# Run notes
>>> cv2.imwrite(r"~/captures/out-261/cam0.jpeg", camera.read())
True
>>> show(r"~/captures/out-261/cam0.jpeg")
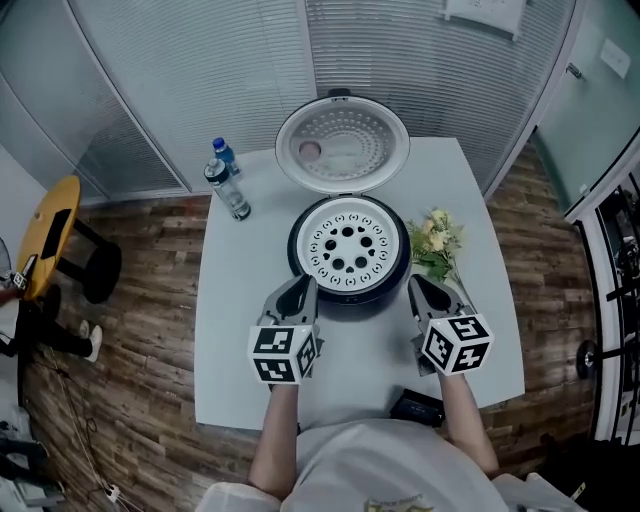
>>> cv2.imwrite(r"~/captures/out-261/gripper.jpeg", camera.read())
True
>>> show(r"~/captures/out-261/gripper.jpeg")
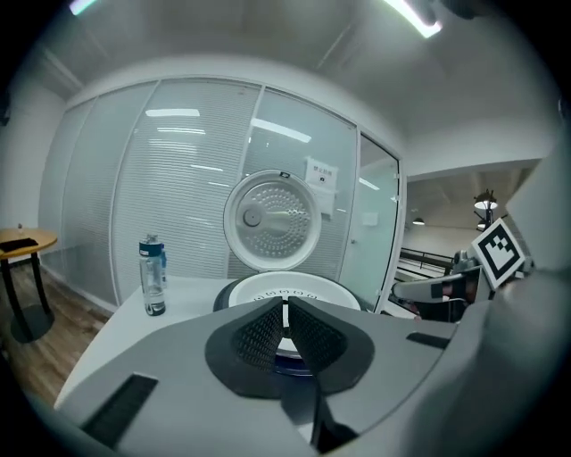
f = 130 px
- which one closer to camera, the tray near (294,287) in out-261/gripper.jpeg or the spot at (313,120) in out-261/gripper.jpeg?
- The tray near (294,287) in out-261/gripper.jpeg
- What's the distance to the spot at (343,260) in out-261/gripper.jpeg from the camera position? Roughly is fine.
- 129cm
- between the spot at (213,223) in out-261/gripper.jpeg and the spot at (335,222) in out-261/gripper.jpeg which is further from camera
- The spot at (335,222) in out-261/gripper.jpeg
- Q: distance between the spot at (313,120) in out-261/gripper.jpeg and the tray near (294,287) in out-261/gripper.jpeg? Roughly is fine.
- 144cm
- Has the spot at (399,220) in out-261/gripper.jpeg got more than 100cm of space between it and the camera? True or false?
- True
